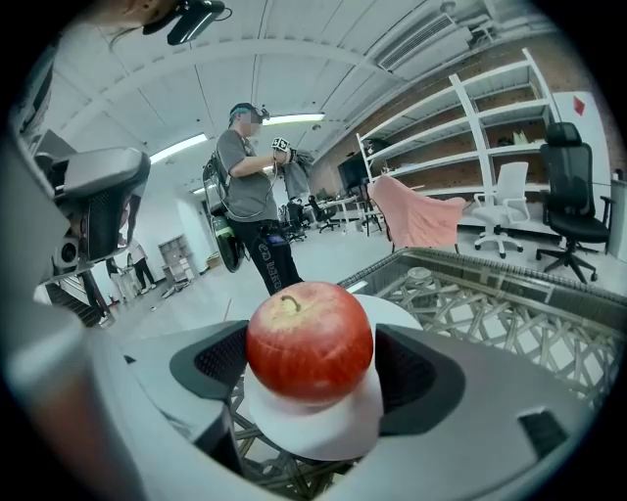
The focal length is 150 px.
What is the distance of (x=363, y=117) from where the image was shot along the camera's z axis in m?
2.583

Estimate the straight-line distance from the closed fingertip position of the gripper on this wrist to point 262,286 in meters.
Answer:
1.945

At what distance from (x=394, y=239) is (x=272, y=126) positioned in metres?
3.374

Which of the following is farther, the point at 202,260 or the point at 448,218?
the point at 202,260

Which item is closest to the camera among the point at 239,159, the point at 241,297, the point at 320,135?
the point at 239,159

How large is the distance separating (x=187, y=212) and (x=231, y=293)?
12.238 feet

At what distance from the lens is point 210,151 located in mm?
2578

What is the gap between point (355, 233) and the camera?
2923 millimetres

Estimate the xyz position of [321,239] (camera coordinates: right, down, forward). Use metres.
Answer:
(0.203, -0.241, 3.266)

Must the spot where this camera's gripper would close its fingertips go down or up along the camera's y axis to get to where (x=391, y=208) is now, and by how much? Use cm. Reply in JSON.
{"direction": "up", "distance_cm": 37.5}

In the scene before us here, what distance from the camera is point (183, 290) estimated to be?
2744mm

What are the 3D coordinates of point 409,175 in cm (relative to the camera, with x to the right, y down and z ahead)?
(179.8, -139.3, 230.5)

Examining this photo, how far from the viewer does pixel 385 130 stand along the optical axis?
202.7cm

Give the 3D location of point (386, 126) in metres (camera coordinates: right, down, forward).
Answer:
(1.224, -2.052, 1.879)

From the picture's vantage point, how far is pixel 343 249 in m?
2.262

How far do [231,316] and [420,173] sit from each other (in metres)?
3.509

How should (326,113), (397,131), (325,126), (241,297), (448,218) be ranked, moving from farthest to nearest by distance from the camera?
(325,126) > (326,113) > (397,131) > (241,297) > (448,218)

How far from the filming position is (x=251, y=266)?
9.676ft

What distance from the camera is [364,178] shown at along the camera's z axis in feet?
10.299

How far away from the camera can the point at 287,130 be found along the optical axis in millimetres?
2963

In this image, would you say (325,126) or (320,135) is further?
(320,135)

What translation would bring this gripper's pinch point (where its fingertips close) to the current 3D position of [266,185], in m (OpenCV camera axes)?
(-0.269, -0.445, 0.724)

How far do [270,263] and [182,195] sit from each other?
499.0 centimetres

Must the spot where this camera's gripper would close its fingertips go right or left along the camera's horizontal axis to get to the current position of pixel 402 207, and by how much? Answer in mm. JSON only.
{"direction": "right", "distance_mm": 656}

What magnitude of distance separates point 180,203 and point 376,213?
5.149 m

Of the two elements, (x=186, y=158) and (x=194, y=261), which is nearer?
(x=186, y=158)

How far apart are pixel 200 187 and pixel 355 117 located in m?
5.086
